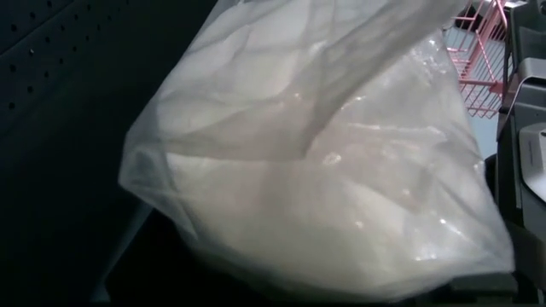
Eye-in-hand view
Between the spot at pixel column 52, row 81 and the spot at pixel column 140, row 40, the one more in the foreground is the spot at pixel column 52, row 81.
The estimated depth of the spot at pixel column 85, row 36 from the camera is 33.5 centimeters.
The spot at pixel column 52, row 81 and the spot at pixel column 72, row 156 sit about 9.3 centimeters from each other.
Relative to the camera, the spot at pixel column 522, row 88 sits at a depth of 39.2 centimeters.
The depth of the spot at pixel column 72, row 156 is 28.4 centimeters.
